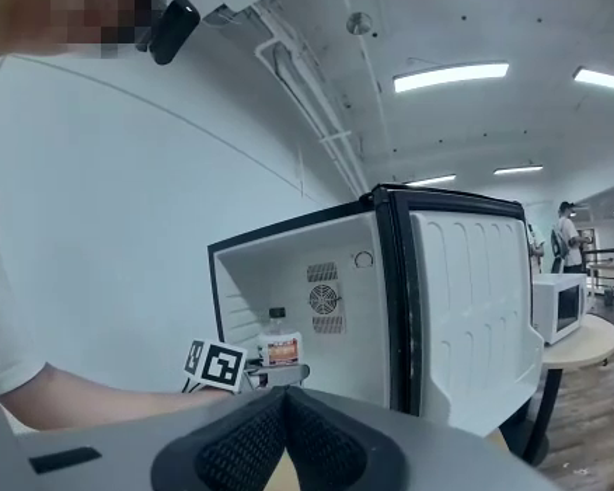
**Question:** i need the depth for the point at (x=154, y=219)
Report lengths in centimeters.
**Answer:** 84.1 centimeters

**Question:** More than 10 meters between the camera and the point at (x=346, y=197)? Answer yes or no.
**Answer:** No

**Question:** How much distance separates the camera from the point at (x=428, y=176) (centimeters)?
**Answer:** 460.0 centimeters

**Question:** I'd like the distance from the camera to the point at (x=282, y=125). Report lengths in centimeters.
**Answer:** 236.4 centimeters

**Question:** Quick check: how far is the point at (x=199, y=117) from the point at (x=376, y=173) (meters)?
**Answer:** 4.475 meters

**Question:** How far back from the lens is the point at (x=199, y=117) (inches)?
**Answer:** 47.1 inches

